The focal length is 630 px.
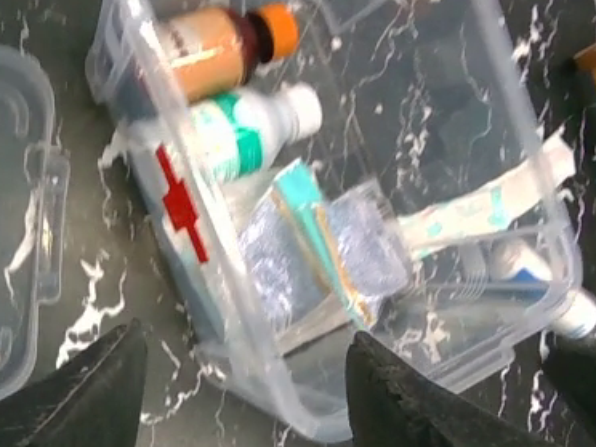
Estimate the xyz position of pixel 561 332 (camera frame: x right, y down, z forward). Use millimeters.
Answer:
(182, 76, 445)

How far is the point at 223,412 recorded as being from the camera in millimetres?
347

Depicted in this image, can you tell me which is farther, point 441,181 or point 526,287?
point 441,181

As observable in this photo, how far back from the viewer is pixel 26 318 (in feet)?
1.007

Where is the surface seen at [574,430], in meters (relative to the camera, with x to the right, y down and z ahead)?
(0.198, 0.149, 0.456)

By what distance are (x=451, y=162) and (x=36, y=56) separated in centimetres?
22.9

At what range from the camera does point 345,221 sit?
353mm

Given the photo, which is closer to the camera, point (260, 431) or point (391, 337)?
point (260, 431)

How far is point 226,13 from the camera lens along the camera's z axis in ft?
1.074

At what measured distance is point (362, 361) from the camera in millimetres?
125

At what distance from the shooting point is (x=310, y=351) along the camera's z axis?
1.154ft

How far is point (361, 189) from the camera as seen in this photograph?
0.380 metres

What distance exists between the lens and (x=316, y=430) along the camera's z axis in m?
0.242

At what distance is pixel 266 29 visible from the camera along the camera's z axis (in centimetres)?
34.2

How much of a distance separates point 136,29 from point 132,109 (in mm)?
80

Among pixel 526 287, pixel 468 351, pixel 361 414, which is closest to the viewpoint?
pixel 361 414

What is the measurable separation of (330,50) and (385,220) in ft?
0.369

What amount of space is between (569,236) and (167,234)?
20.2 cm

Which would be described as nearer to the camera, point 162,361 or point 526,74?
point 162,361

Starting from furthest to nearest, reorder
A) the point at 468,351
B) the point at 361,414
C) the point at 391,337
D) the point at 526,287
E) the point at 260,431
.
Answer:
the point at 391,337 → the point at 260,431 → the point at 526,287 → the point at 468,351 → the point at 361,414

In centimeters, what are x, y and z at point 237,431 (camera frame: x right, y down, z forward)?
(-3.4, 11.8, 34.9)

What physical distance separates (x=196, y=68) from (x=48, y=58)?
8.2cm

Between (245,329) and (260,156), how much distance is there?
116mm
